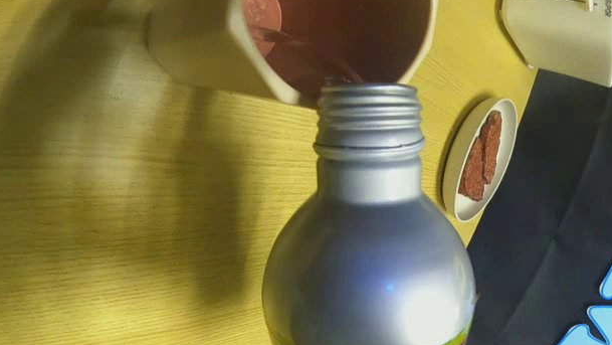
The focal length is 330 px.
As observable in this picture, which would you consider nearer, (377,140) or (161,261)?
(377,140)

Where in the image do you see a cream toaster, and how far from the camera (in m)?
[564, 26], 0.270 m

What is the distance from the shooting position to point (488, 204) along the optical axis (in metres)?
0.636

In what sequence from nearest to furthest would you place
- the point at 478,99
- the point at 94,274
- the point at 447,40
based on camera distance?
the point at 94,274 → the point at 447,40 → the point at 478,99

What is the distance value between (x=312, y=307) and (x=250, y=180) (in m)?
0.182

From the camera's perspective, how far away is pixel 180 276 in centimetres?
23.1

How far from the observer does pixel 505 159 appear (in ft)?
1.592

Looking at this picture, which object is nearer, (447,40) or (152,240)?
(152,240)

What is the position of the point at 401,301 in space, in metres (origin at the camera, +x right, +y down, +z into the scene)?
(0.021, 0.033, 0.067)

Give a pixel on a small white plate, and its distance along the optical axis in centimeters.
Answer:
(480, 157), 42.8 centimeters

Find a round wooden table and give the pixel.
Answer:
(73, 197)

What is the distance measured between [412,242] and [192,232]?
0.192m

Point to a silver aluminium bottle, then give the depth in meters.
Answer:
(370, 268), 0.070 meters

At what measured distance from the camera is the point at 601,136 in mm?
477

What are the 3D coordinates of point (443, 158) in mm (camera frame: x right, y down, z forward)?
(171, -25, 392)

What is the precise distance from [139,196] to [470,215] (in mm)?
454

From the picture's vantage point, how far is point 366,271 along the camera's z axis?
7.0cm

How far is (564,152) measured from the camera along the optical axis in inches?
20.99

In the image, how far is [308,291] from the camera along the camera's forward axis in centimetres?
7.4

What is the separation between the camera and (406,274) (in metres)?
0.070
